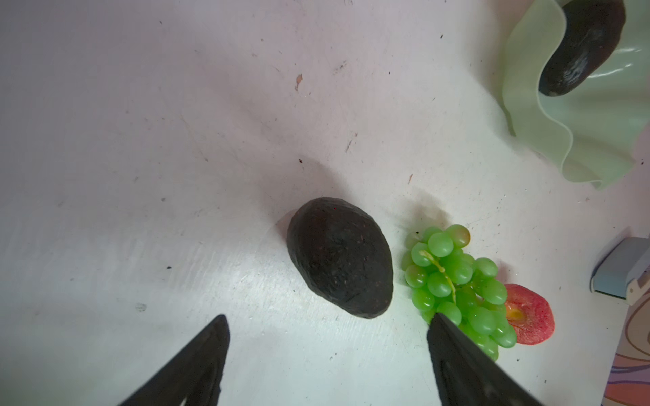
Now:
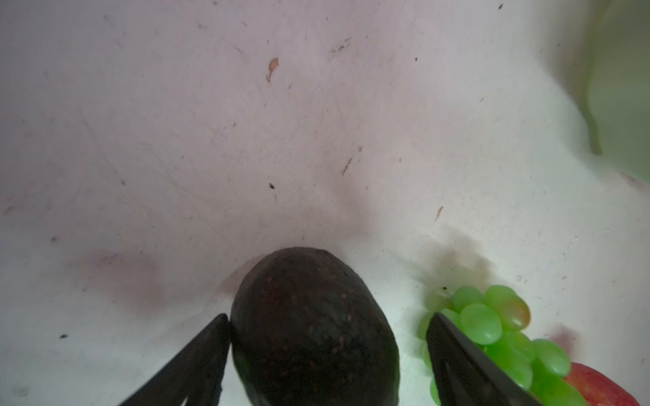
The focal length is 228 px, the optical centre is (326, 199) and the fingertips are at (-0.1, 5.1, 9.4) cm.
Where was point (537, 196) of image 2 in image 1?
[476, 166]
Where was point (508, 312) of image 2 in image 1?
[457, 235]
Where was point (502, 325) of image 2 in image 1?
[453, 244]
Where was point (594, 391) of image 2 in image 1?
[519, 297]
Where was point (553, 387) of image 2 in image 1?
[487, 284]
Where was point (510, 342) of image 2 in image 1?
[459, 257]
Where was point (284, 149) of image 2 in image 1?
[307, 135]
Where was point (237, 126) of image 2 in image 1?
[277, 120]
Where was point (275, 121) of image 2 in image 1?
[301, 117]
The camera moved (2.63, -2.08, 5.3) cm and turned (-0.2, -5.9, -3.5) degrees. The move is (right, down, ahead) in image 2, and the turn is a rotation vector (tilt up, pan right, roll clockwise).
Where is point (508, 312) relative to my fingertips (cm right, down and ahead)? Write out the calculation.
Match in image 1: (457, 235)
Lens distortion: small
With the camera's turn undone = (457, 235) rotated by (0.2, 5.9, 3.5) degrees = (488, 246)
Parallax in y = 246 - 312 = -66 px
Pixels from centre = 246 - 199 = 47 px
Depth = (focal length * move down - pixels from centre * move ahead) / parallax = (228 * (-2.08) - 47 * 5.3) / (-66) = (-474.24 - 249.1) / (-66) = -723.34 / (-66) = 11.0 cm
Right of the camera: about 8.8 cm
Down from the camera: about 5.1 cm
From the fingertips = (right, down, depth) - fingertips = (8.8, 5.1, 11.0) - (-0.1, 5.1, 9.4) = (8.9, 0.0, 1.6) cm
Between the fingers? no
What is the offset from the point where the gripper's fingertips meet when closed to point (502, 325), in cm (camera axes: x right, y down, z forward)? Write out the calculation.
Match in image 1: (453, 244)
Lens distortion: small
With the camera's turn undone = (453, 244) rotated by (0.2, 5.9, 3.5) degrees = (482, 255)
Parallax in y = 255 - 325 = -70 px
Pixels from centre = 255 - 199 = 56 px
Depth = (focal length * move down - pixels from centre * move ahead) / parallax = (228 * (-2.08) - 56 * 5.3) / (-70) = (-474.24 - 296.8) / (-70) = -771.04 / (-70) = 11.0 cm
Right of the camera: about 8.5 cm
Down from the camera: about 5.7 cm
From the fingertips = (right, down, depth) - fingertips = (8.5, 5.7, 11.0) - (-0.1, 5.1, 9.4) = (8.6, 0.6, 1.6) cm
Between the fingers? no
